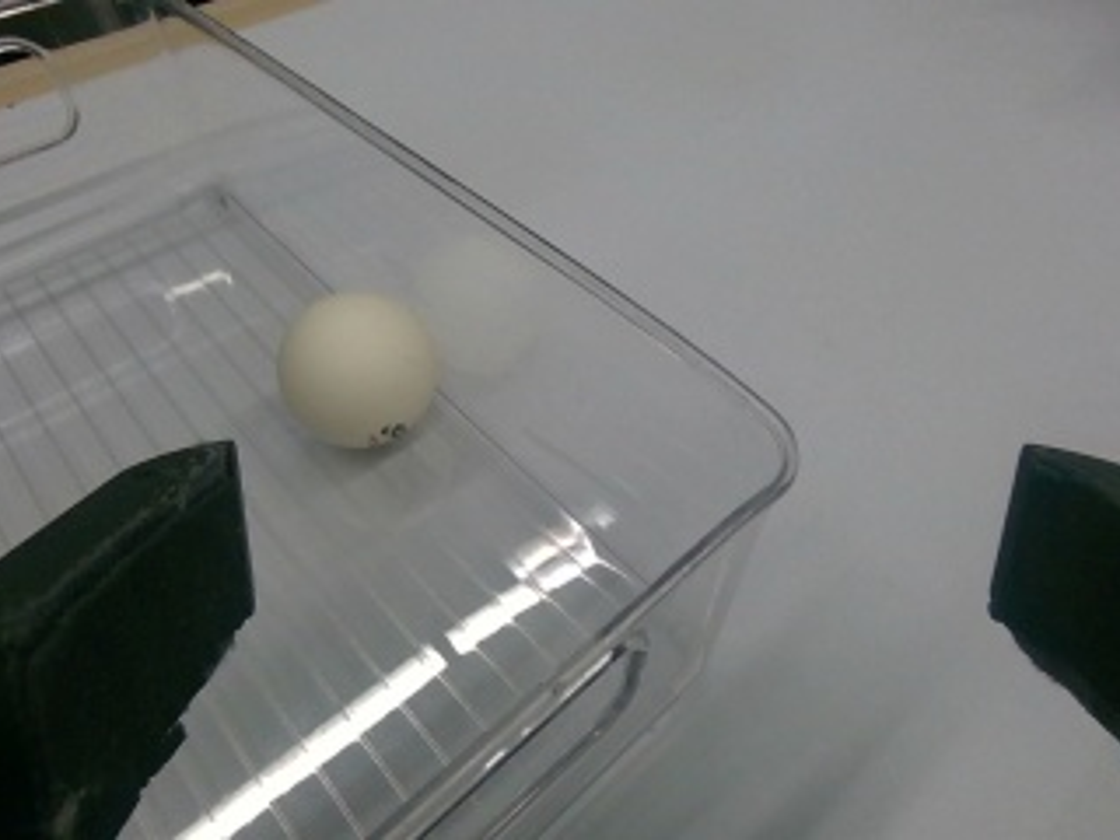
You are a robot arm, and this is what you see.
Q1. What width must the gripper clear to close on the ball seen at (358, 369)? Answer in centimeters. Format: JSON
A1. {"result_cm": 4.2}

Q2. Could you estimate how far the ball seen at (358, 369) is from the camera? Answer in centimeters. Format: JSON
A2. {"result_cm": 19.4}

